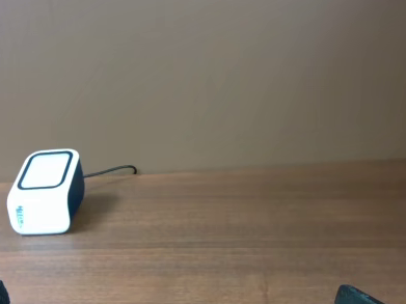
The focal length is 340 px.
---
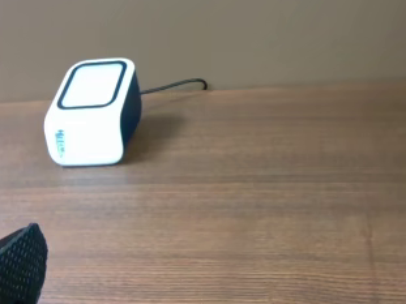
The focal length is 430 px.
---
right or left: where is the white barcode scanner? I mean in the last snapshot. Left.
